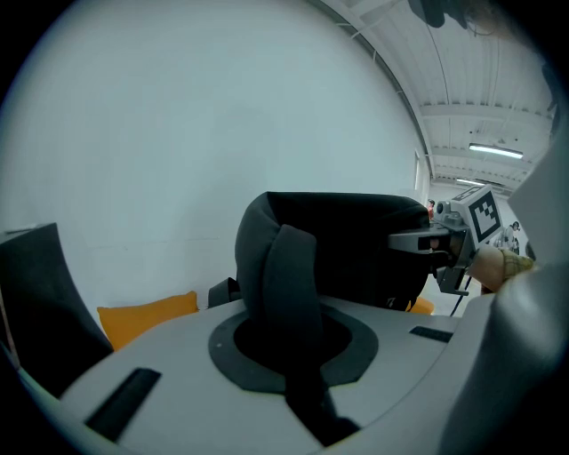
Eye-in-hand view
The camera sees the spot at pixel (204,161) at a depth of 35.2 cm.
The z-distance from the camera to the spot at pixel (241,153) is 40.5 cm.
The spot at pixel (407,246) lies at roughly 14.1 cm from the camera.
